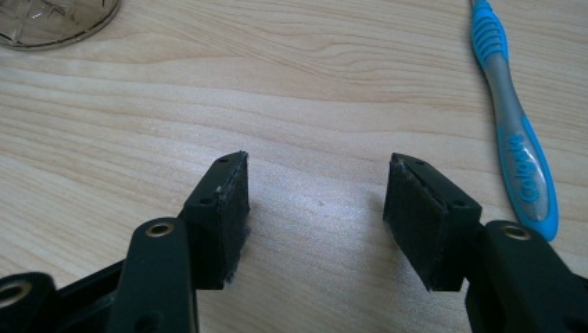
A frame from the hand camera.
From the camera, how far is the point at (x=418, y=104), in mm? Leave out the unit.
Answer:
134
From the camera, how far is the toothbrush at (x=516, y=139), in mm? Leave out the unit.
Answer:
115
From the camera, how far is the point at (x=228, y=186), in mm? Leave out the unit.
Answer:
75
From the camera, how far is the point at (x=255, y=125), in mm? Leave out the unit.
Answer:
127
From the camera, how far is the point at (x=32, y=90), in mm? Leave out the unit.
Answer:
137
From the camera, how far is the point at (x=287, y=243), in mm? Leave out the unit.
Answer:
103
